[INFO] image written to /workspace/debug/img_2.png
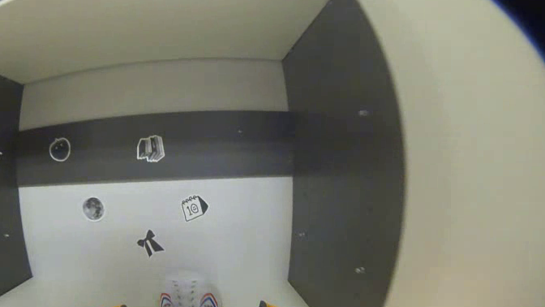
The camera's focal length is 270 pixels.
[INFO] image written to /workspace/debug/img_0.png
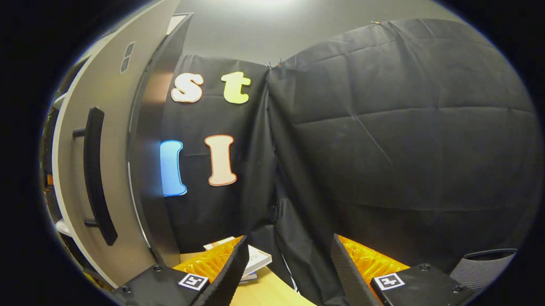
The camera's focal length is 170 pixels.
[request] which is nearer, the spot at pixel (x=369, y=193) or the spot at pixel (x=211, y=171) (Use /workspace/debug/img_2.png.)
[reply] The spot at pixel (x=369, y=193).
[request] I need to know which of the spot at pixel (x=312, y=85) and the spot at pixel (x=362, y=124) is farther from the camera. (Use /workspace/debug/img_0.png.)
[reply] The spot at pixel (x=312, y=85).
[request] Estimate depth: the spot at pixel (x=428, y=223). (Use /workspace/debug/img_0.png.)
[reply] Around 318 millimetres.
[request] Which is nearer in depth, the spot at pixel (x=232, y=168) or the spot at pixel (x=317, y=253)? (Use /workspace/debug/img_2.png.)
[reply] The spot at pixel (x=317, y=253).
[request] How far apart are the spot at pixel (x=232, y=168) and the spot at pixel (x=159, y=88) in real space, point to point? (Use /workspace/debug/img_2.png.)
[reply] Around 194 millimetres.
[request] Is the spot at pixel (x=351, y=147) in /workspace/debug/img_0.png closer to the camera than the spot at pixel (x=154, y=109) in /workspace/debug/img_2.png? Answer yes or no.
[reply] No.
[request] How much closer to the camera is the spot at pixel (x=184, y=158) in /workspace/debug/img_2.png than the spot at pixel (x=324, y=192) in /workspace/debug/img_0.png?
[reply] 304 millimetres.
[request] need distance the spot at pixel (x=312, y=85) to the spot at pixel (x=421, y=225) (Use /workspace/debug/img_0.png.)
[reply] Around 807 millimetres.
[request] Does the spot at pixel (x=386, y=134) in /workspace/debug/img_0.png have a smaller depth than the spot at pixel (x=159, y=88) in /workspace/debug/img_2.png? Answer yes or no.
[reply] No.
